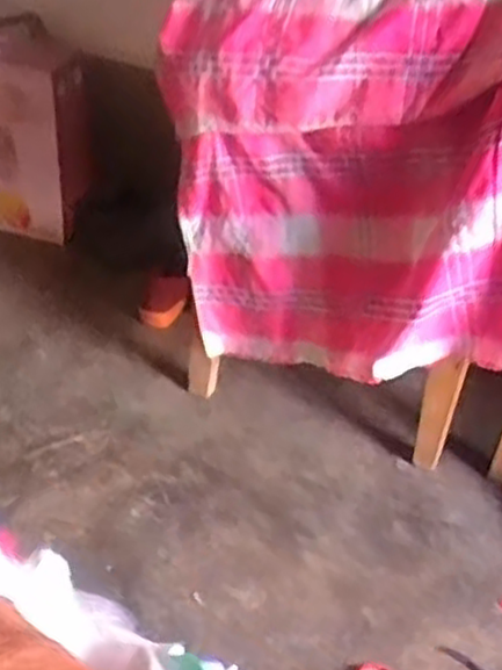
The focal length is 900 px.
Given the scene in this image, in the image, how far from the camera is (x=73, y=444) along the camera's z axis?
1190 mm

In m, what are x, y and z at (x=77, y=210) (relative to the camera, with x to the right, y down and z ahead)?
(-0.304, -0.212, 1.604)

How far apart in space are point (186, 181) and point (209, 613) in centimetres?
52.6

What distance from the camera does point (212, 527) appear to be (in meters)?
1.116

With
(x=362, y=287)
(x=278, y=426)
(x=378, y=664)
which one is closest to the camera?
(x=378, y=664)

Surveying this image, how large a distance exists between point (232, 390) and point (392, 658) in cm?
48.8

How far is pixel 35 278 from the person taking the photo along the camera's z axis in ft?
4.894

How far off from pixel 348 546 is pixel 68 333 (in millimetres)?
562

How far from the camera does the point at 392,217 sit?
1.033 m

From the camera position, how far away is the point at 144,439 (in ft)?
4.041

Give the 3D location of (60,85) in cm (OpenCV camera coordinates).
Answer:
(-30.3, -39.1, 149.1)

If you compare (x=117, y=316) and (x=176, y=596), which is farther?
(x=117, y=316)

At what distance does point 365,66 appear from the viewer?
3.223 feet

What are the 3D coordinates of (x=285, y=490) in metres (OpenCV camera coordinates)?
(0.047, 0.209, 1.197)

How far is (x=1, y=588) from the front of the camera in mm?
399

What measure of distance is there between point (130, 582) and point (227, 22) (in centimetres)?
63.5

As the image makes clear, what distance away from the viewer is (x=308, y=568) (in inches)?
42.51

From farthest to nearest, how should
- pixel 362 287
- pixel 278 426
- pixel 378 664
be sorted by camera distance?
pixel 278 426 > pixel 362 287 > pixel 378 664

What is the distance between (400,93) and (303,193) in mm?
167

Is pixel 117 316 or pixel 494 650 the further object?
pixel 117 316

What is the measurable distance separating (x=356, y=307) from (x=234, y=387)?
0.297 metres

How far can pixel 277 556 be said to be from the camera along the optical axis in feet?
3.578

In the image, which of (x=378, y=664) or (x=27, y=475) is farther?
(x=27, y=475)
